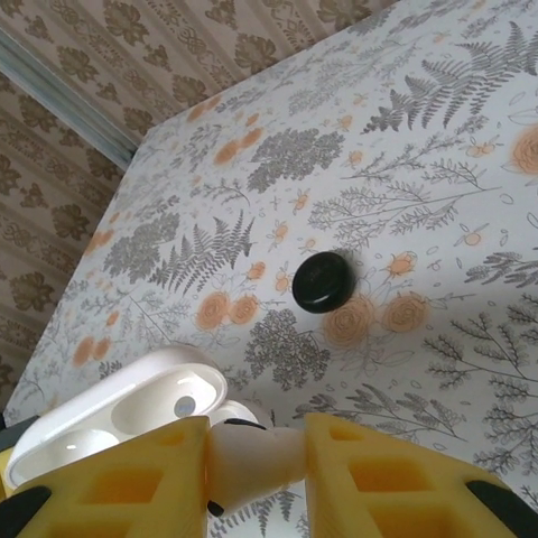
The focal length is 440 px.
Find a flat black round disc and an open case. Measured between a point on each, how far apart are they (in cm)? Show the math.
Flat black round disc: at (323, 280), depth: about 31.9 cm
Open case: at (113, 420), depth: about 10.5 cm
Offset across the image: about 9.0 cm
Depth offset = 31.9 - 10.5 = 21.4 cm
Total distance = sqrt(offset across the image^2 + depth offset^2) = sqrt(9.0^2 + 21.4^2) = 23.2 cm
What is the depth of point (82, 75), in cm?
74.0
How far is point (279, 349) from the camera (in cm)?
33.9
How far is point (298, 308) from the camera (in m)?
0.347
